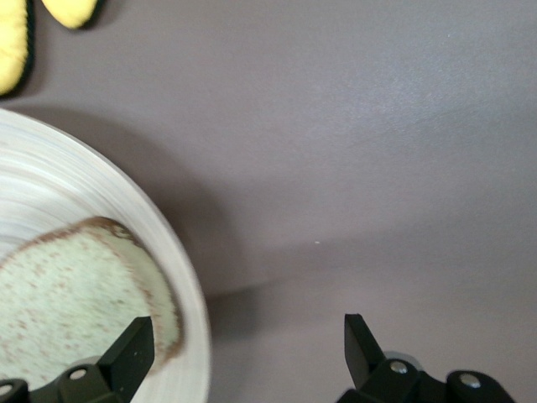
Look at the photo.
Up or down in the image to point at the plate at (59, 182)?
Up.

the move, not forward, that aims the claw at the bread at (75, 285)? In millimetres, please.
103mm to the left, then 9mm up.

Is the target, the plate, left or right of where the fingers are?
Left.

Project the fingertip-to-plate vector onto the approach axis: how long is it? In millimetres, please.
36mm.

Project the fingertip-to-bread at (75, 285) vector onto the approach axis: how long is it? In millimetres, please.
26mm.

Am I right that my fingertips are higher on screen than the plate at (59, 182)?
No.

